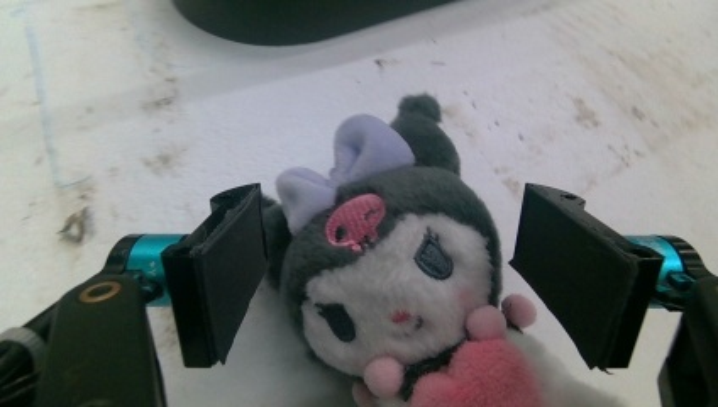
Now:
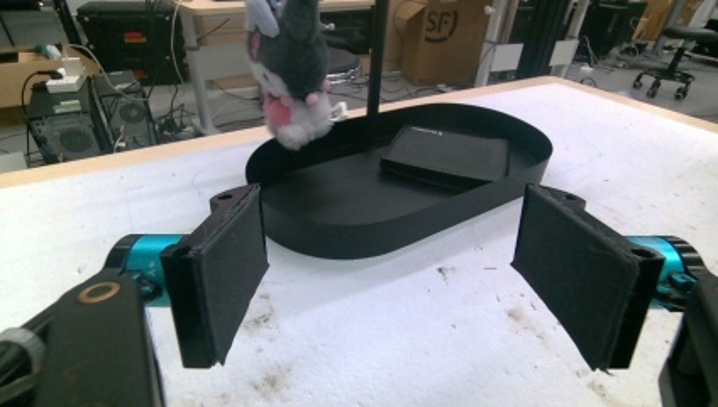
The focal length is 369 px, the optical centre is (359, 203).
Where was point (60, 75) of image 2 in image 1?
out of view
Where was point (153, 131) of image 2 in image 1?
out of view
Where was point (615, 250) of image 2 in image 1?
on the gripper
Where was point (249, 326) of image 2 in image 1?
[149, 107]
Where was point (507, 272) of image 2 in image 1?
[456, 68]
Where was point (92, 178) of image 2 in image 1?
out of view
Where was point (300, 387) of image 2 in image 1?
[193, 165]
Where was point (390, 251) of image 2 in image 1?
[325, 40]
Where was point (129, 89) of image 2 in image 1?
out of view
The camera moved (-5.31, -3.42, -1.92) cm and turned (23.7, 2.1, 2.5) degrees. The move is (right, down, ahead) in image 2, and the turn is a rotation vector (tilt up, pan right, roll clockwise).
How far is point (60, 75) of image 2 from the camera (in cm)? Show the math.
Same point in image 1: out of view, so can't triangulate
Depth by eye ≈ 128.4 cm
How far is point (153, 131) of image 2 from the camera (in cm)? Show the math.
Same point in image 1: out of view, so can't triangulate
Depth by eye ≈ 146.5 cm
